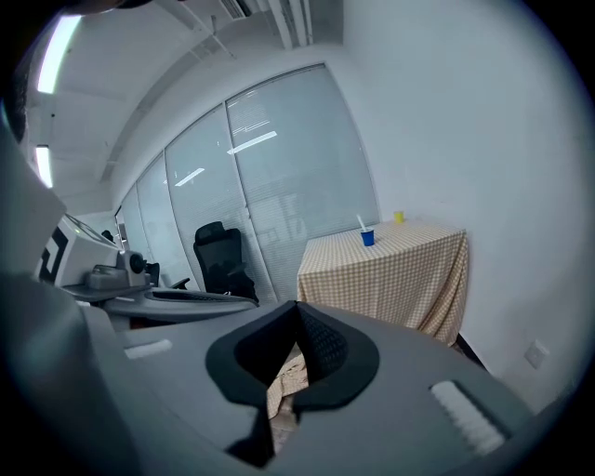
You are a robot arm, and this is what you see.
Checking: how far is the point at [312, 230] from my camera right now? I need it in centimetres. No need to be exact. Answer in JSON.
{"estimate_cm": 116}
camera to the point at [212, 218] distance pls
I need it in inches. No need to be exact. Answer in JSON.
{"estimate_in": 52}
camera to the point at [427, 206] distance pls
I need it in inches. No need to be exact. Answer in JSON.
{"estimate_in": 31}
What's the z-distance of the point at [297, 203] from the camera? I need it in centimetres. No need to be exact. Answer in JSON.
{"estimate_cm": 114}
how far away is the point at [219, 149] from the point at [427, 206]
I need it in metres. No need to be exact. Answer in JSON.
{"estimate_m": 1.86}
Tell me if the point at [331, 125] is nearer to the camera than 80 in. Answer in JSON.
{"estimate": true}
